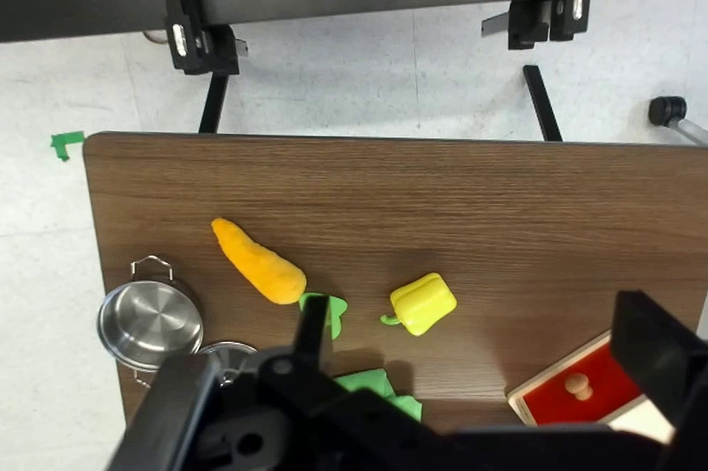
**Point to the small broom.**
I can't spot any small broom.

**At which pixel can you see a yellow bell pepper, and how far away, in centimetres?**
(423, 303), 50.2 centimetres

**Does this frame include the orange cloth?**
no

